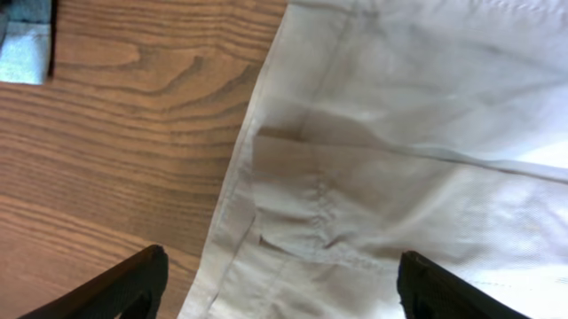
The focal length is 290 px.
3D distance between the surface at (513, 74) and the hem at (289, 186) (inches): 5
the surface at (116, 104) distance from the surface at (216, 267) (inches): 5
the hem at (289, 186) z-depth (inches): 6
